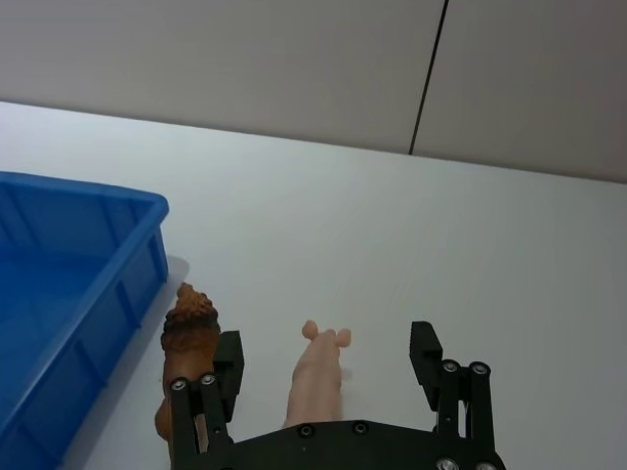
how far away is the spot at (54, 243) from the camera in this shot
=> Approximately 33.6 cm.
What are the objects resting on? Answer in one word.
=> Table
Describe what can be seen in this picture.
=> A black two-fingered gripper reaches over a white surface where a brown figure-like object and a smooth, light pinkish object with two small knobs at its end are lying. Part of a blue plastic bin is at the left. Behind the surface is a plain pale wall or panel with a dark vertical seam.
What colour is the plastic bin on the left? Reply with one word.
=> Blue
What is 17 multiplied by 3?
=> It is 51.
